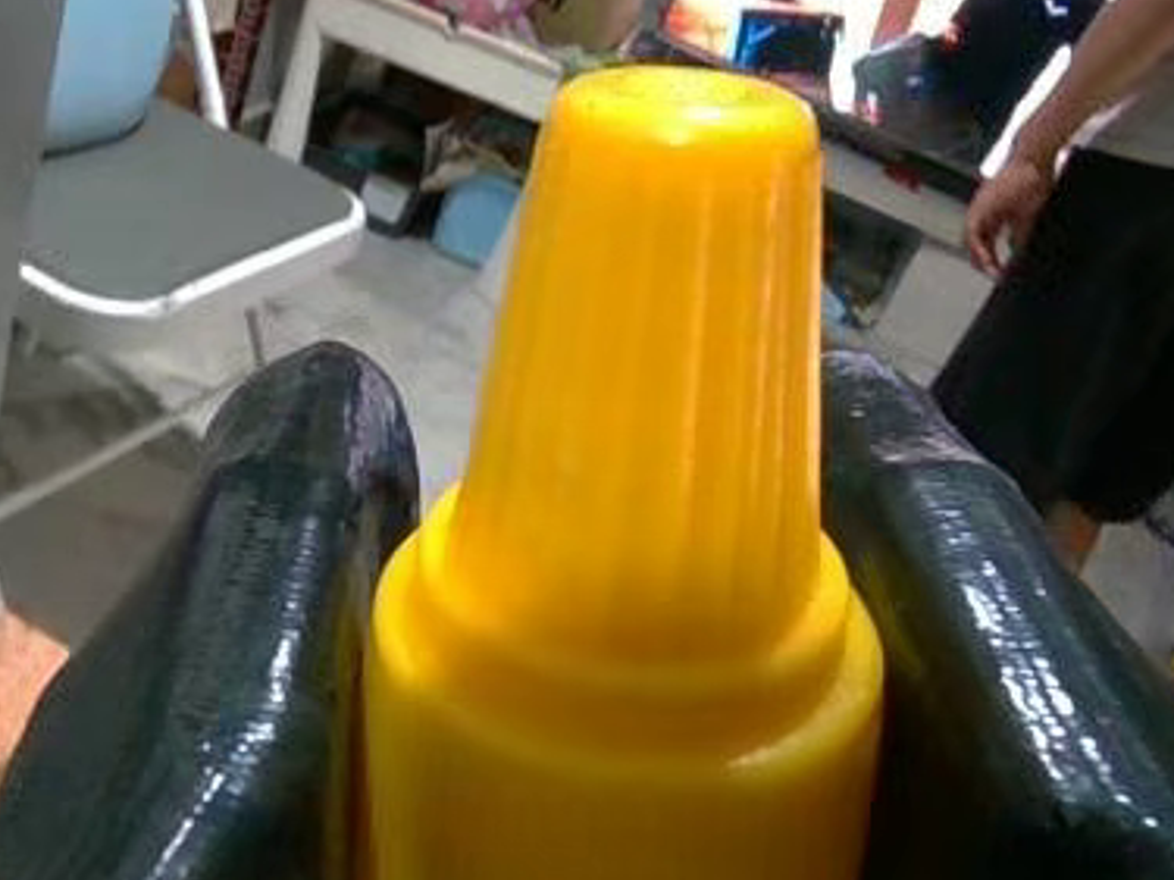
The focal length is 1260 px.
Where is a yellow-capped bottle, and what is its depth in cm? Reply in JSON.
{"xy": [621, 605], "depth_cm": 6.1}
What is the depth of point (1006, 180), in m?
1.15
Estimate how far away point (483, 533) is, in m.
0.07
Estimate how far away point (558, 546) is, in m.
0.06
